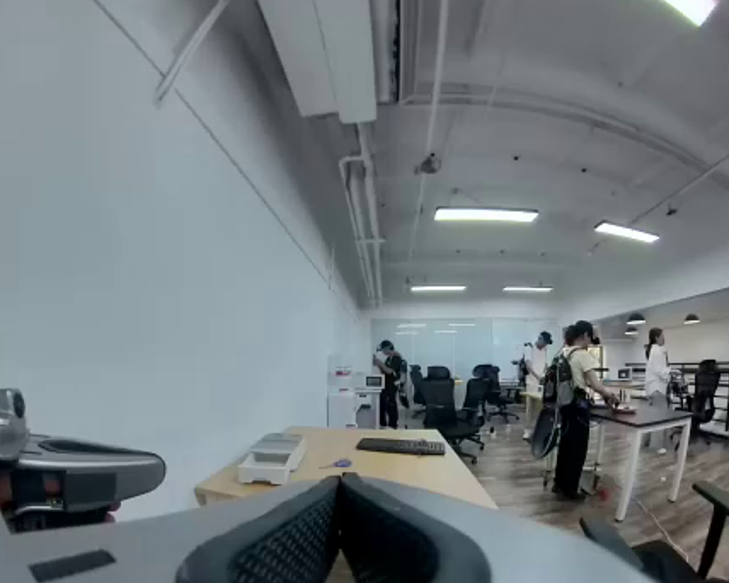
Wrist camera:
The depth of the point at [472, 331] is 5.227 m.
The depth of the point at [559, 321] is 5.016 m.
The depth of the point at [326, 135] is 2.548 m.
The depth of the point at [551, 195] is 3.538 m.
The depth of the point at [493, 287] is 5.504 m.
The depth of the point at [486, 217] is 2.847 m.
